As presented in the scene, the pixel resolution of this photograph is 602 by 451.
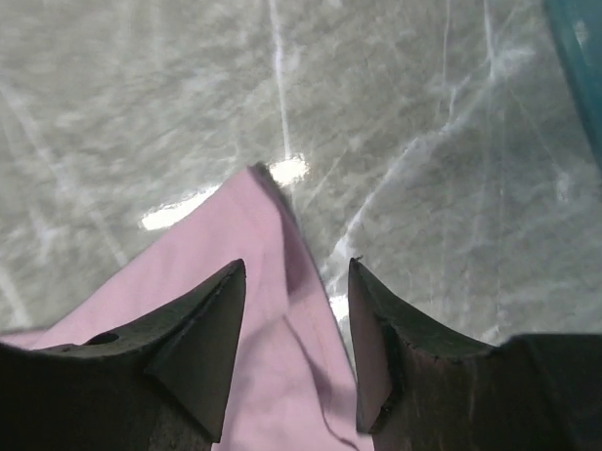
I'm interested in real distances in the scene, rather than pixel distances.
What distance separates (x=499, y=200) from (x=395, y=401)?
0.183 m

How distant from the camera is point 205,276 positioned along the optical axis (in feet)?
0.875

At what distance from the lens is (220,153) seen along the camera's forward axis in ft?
0.806

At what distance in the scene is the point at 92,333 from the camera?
0.973ft

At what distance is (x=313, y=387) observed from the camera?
0.267 meters

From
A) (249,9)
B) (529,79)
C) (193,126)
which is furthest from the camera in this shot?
(193,126)

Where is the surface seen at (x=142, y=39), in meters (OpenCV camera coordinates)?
(-0.100, -0.117, 0.241)

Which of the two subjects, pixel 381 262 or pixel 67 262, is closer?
pixel 381 262

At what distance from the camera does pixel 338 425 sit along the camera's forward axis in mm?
270

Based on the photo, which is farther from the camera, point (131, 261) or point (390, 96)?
point (131, 261)

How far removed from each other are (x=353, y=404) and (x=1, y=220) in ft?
0.967

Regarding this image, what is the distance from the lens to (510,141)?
20.9cm

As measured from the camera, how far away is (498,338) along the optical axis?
23.3cm

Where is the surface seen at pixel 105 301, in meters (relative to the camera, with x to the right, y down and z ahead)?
(-0.147, 0.057, 0.289)

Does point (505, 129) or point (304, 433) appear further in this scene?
point (304, 433)

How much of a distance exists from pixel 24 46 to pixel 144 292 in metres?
0.185

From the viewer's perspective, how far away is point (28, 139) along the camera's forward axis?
273 millimetres

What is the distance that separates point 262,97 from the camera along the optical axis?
23.3 centimetres

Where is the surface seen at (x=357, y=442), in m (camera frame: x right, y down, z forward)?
(0.040, 0.153, 0.268)

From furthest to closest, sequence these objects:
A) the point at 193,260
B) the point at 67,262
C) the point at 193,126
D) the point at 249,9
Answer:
the point at 67,262 → the point at 193,260 → the point at 193,126 → the point at 249,9

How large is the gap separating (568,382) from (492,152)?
20.7 centimetres

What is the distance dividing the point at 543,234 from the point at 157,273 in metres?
0.249

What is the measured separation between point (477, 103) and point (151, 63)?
0.649 feet
